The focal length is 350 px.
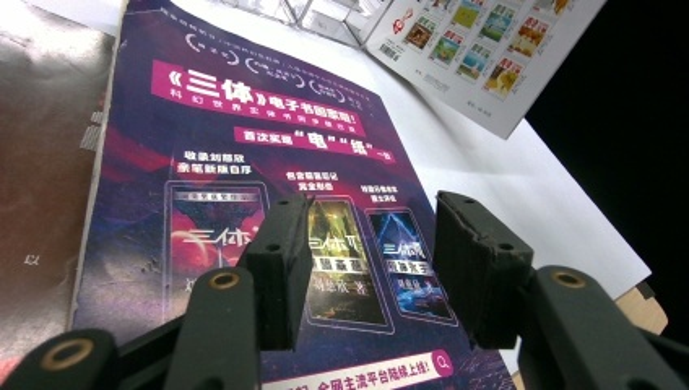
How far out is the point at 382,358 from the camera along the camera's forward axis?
0.136m

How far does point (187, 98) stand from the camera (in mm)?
159

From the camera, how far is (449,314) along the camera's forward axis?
172 millimetres

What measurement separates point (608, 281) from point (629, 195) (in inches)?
10.31

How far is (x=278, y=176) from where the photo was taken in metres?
0.162

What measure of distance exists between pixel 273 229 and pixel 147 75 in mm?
114

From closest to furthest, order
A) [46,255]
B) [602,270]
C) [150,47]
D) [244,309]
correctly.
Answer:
[244,309] < [46,255] < [150,47] < [602,270]

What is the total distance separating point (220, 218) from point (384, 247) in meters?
0.080

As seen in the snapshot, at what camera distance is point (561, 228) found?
380mm

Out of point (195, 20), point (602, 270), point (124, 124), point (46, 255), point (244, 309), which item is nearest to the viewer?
point (244, 309)

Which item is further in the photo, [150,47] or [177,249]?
[150,47]

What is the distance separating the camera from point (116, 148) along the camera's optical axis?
122 mm

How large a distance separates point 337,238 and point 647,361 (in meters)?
0.121

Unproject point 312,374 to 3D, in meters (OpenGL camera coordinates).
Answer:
(-0.011, -0.060, -0.118)

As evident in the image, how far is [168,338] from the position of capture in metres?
0.064

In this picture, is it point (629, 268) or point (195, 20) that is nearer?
point (195, 20)

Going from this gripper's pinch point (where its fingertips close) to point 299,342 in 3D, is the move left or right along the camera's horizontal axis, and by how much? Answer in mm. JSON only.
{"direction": "left", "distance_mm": 25}

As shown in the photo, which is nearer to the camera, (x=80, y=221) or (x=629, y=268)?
(x=80, y=221)

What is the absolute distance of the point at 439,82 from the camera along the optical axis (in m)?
0.356

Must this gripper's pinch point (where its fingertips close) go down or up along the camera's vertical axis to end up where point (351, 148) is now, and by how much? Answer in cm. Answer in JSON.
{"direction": "up", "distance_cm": 3.5}

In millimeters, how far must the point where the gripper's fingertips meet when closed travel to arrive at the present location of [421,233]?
94

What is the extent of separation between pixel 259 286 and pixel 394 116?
26.4 centimetres

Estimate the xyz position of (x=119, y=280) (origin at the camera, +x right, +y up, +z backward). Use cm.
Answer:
(-6.5, -2.5, -10.1)

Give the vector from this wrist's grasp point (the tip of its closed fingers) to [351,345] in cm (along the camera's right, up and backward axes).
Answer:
(-0.7, -4.9, -1.8)

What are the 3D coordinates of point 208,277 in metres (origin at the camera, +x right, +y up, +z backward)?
(-0.027, -0.016, -0.069)

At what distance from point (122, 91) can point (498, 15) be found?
12.69 inches

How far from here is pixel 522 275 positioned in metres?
0.071
